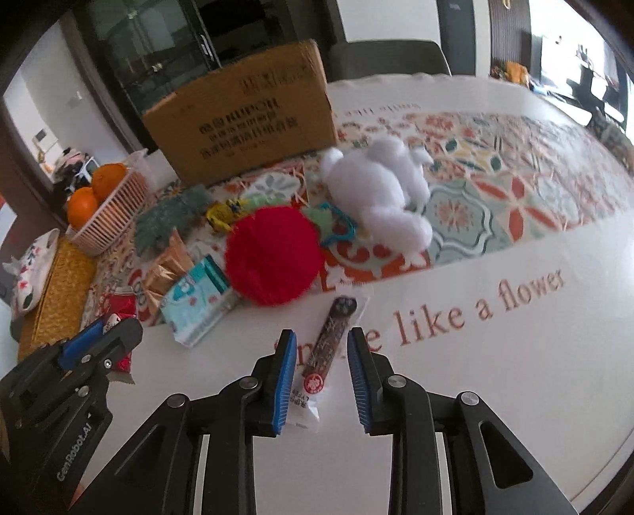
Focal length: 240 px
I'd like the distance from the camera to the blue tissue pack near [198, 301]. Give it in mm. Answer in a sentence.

From the viewpoint of this photo, the blue tissue pack near [198, 301] is 184 millimeters away.

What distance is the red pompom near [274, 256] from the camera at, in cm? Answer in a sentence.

From the lens, the red pompom near [274, 256] is about 16.5 centimeters away.

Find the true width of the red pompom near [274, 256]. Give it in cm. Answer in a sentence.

The span of the red pompom near [274, 256] from edge to edge is 7.2 centimeters.

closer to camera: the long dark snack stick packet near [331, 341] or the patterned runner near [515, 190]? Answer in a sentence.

Measured from the camera, the closer of the long dark snack stick packet near [331, 341] and the patterned runner near [515, 190] is the long dark snack stick packet.

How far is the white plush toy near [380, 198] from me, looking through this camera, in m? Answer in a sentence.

The range from the camera to the white plush toy near [380, 198] is 0.180 meters.

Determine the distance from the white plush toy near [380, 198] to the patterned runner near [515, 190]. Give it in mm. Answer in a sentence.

The straight-line distance between the white plush toy near [380, 198] and the patterned runner near [515, 190] is 189 millimeters.

